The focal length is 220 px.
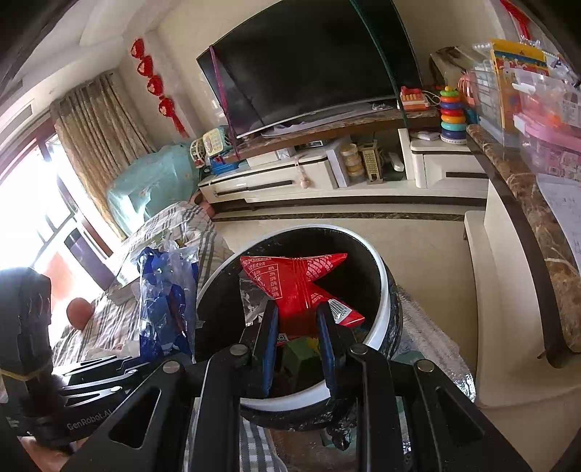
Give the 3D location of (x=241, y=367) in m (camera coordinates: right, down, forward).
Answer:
(-0.019, 0.042, 0.069)

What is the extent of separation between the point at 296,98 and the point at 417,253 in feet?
3.101

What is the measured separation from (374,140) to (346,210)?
37.4 centimetres

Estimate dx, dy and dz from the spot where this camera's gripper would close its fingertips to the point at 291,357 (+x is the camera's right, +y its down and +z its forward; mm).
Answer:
(-6, 91, 112)

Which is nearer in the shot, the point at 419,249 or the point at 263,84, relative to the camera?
the point at 419,249

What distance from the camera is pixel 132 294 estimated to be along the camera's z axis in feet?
1.086

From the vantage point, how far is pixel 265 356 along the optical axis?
7.6cm

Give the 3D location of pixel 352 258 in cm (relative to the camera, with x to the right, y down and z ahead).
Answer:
(5.6, 1.0, 21.6)

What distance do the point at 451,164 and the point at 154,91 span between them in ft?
6.777

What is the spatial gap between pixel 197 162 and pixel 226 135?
0.349m

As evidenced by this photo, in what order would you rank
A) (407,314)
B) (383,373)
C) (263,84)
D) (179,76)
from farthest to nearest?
(179,76)
(263,84)
(407,314)
(383,373)

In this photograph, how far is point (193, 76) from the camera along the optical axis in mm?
1197

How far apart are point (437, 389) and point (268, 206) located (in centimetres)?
136.5

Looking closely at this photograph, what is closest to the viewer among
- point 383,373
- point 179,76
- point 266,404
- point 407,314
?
point 383,373

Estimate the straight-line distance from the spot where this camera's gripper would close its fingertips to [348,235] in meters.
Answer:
0.103

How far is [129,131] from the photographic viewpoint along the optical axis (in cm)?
164.7

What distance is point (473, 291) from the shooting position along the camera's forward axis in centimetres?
50.4

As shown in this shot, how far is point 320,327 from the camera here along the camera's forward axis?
0.311 feet

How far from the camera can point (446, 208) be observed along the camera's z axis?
2.518ft

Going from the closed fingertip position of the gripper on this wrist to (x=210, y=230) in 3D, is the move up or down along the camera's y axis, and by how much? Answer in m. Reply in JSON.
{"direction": "up", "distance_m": 0.078}

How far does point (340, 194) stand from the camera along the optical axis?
1044 millimetres

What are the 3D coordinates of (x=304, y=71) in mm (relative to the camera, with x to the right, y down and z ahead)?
(44, -878, 853)

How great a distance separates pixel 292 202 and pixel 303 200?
7.3 centimetres

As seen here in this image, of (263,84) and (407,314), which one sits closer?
(407,314)

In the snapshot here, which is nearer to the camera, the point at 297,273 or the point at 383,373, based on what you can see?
the point at 383,373

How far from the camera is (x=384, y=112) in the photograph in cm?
76.1

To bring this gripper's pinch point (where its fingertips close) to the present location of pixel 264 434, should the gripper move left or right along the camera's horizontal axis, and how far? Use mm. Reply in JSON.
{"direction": "left", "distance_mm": 26}
